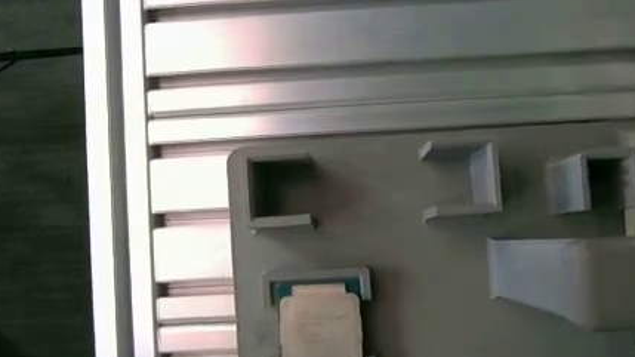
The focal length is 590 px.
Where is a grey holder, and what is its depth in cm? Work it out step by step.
Pixel: (576, 279)
Edge pixels: (578, 239), (580, 325)
Span in pixels = sqrt((580 - 578)**2 + (325 - 239)**2) = 86 px
Actual span ~ 2.8 cm
Depth = focal length * actual span / span in pixels = 590 * 2.8 / 86 = 19.2 cm
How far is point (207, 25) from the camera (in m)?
0.34
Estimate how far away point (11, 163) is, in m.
1.21
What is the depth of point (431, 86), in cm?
33.5
